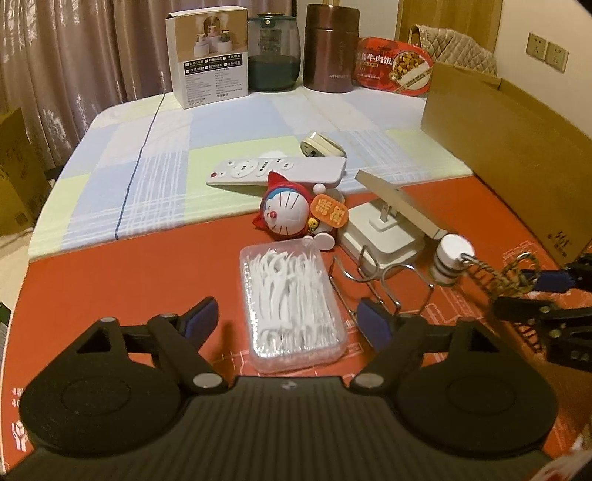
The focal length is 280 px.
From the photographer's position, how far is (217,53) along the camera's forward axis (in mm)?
399

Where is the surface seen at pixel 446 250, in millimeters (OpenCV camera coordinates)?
(122, 12, 192)

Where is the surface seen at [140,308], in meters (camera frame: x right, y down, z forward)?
(-0.115, 0.056, 0.185)

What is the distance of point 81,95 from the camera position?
0.978m

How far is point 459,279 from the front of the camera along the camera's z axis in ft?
0.684

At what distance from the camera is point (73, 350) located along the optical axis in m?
0.061

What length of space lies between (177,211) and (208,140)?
148 mm

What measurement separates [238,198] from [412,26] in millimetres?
705

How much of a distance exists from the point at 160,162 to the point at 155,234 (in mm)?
129

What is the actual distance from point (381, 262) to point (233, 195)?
0.158 m

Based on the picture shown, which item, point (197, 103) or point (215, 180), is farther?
point (197, 103)

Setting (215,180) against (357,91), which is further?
(357,91)

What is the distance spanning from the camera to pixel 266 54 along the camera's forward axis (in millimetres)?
443

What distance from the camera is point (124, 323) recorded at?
17.5 cm

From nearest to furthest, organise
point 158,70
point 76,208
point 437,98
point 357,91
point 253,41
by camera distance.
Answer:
point 76,208, point 437,98, point 253,41, point 357,91, point 158,70

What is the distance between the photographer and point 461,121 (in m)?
0.323

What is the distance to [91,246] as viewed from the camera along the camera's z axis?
22.5cm

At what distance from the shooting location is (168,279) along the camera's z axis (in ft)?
0.675

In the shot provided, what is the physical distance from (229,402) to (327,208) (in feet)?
0.585

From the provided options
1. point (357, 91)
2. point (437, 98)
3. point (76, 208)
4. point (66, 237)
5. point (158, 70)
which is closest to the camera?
point (66, 237)

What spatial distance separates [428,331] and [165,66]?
143.7 cm

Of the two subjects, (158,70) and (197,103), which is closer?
(197,103)

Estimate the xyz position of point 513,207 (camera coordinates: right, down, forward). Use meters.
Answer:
(0.292, -0.036, 0.273)
